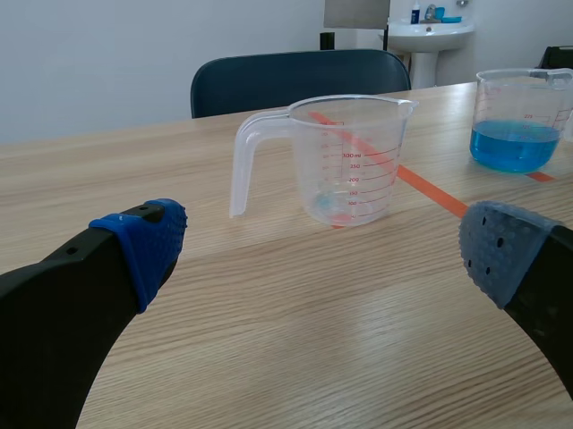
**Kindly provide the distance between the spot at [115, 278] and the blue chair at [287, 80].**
67.9cm

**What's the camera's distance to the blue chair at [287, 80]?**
It's 69.6cm away.

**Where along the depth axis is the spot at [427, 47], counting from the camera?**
Looks like 203.5cm.

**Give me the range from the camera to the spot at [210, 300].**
Its depth is about 22.1cm.

